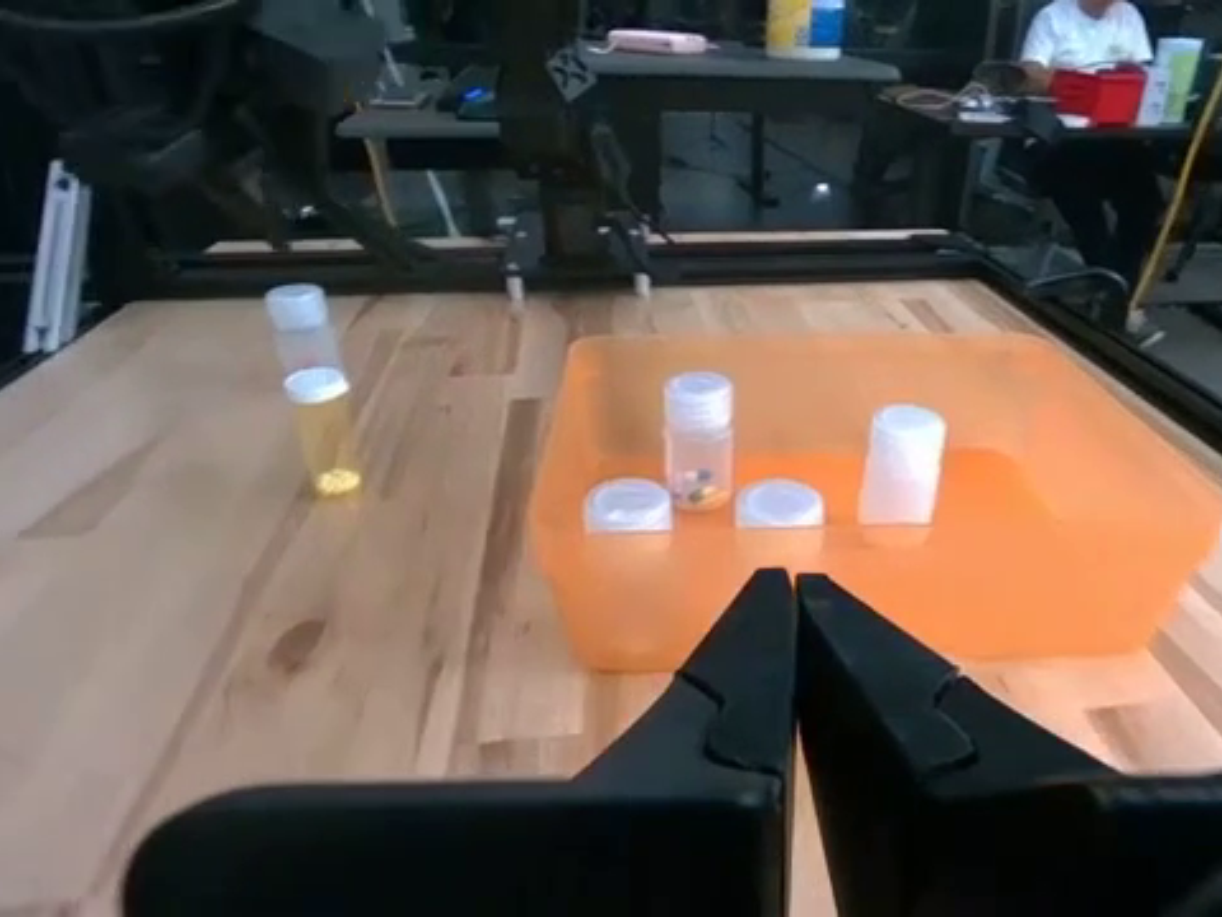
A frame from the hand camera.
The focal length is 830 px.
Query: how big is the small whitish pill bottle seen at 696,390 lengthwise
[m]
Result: 0.068
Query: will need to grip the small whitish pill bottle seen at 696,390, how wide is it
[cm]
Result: 3.1
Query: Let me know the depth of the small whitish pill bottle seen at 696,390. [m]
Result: 0.375
